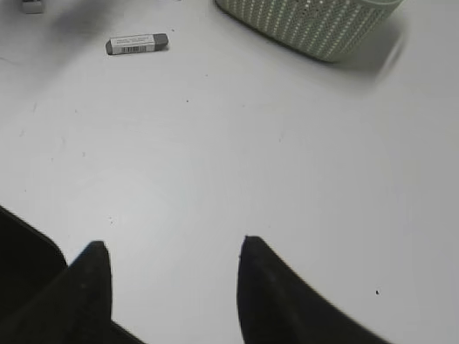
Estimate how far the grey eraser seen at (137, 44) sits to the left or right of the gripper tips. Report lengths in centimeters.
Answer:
3 centimeters to the left
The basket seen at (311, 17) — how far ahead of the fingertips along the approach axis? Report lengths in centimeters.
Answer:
35 centimeters
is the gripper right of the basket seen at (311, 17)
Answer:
no
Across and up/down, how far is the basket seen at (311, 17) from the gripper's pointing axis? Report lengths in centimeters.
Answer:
14 centimeters to the right; 5 centimeters up
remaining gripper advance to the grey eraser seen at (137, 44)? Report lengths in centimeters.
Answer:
36 centimeters
